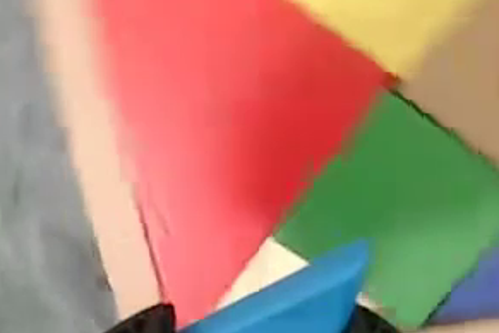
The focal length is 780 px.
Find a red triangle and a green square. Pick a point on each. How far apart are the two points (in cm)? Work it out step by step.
Red triangle: at (206, 107), depth ≈ 15.3 cm
Green square: at (403, 210), depth ≈ 15.8 cm
Difference across the image ≈ 4.5 cm
Depth difference = 15.8 - 15.3 = 0.5 cm
Straight-line distance = √(difference across the image² + depth difference²) = √(4.5² + 0.5²) = 4.5 cm
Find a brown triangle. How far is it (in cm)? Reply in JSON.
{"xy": [482, 81], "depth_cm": 14.7}
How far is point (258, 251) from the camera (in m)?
0.16
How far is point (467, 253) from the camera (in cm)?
16.1
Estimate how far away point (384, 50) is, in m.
0.14
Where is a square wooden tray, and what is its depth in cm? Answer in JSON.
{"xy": [59, 88], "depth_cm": 15.4}
